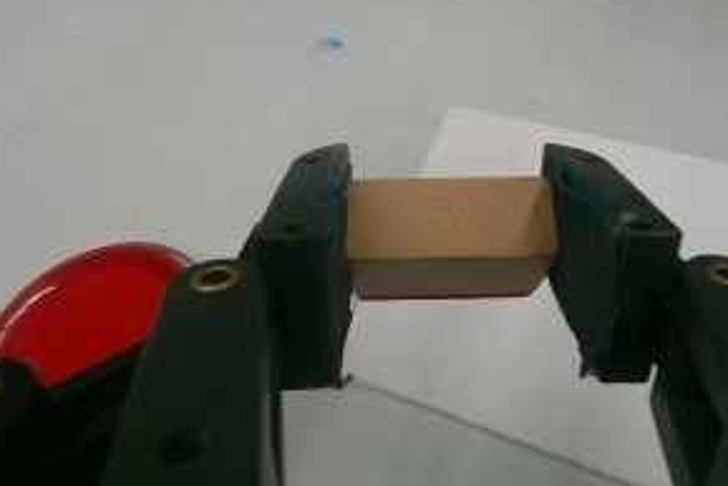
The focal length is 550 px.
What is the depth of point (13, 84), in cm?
25.1
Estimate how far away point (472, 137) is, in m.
0.200
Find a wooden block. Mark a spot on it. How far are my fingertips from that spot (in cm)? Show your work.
Where the fingertips would meet: at (442, 203), depth ≈ 10.8 cm
Wooden block: at (452, 237), depth ≈ 8.5 cm
Forward = object depth - fingertip depth = 8.5 - 10.8 = -2.3 cm
Right of the fingertips ≈ 0.0 cm
Down from the fingertips ≈ 0.6 cm
Distance = sqrt(forward^2 + right^2 + down^2) = sqrt((-2.3)^2 + 0.0^2 + 0.6^2) = 2.4 cm
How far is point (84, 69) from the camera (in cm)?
24.9
